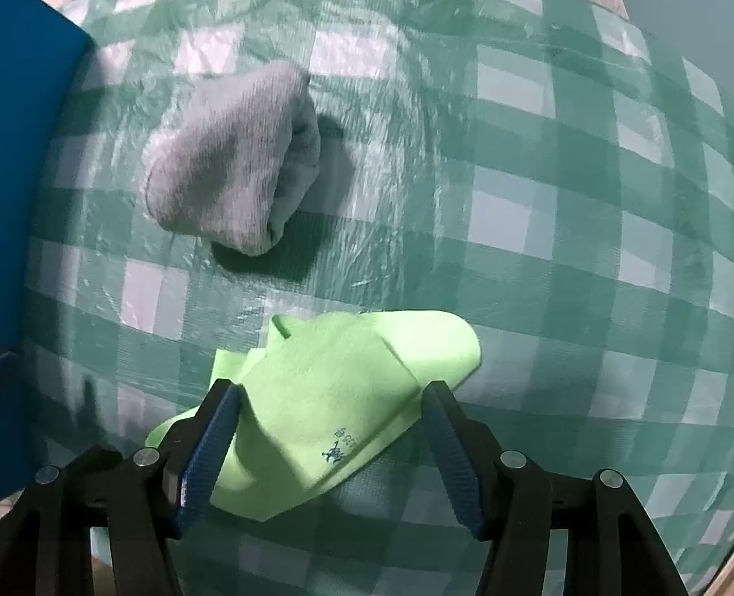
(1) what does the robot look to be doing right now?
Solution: Picking up the light green fabric item
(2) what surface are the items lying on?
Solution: They are on a table covered with a shiny green and white checked cloth.
(3) Is the green sock at pixel (338,405) less than 75 mm away from where the picture was taken?
Solution: no
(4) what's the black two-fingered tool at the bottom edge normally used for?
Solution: It is a gripper used for grasping and moving objects.
